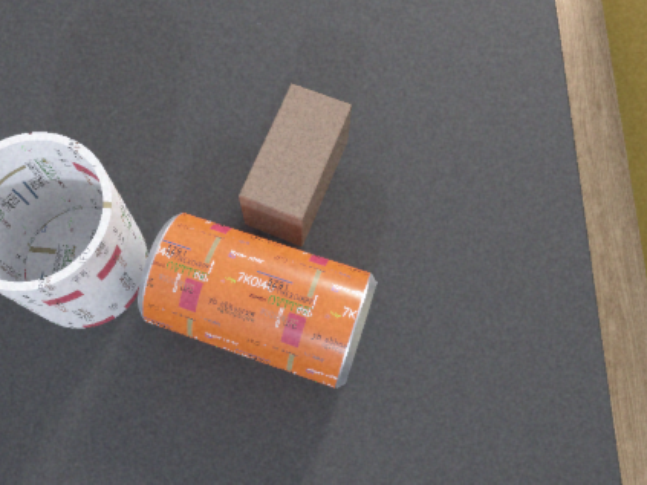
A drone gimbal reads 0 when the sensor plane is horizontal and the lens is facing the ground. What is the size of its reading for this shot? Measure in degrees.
Roughly 17°.
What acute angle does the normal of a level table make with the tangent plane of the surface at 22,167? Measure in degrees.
Roughly 1°.
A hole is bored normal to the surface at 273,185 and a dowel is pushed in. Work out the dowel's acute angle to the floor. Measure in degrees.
Roughly 90°.
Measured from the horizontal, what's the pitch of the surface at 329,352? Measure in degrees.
Roughly 39°.
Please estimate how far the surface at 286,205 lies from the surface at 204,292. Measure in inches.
Roughly 3 inches.
